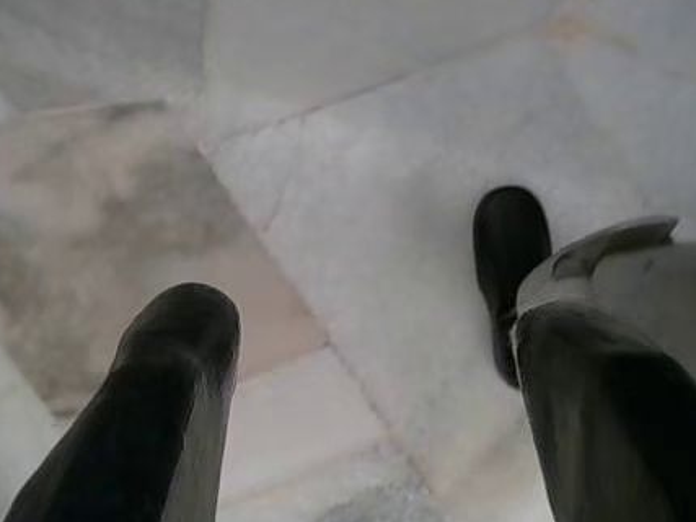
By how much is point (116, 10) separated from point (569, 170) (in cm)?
45.2

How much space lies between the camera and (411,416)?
2.151 ft

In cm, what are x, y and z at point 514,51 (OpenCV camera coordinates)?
(15.0, -18.8, 61.3)

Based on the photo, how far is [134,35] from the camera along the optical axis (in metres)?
0.64

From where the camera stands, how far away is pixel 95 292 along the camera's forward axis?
677 millimetres

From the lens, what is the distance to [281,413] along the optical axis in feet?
2.19

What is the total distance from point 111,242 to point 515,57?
426 mm

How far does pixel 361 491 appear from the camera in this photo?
2.198ft

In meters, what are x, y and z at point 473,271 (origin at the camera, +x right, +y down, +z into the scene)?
(0.119, 0.011, 0.636)

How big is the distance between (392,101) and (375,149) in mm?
45

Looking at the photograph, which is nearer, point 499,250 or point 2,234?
point 499,250

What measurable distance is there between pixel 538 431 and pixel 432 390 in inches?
22.28

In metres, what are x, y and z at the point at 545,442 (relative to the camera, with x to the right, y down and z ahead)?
(0.028, 0.026, 0.095)

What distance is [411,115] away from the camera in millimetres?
627

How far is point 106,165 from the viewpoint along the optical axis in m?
0.66

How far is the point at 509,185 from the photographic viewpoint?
62.6 cm

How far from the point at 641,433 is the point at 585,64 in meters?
0.60

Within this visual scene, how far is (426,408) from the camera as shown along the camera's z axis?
0.65 metres

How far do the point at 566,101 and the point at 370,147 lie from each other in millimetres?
181
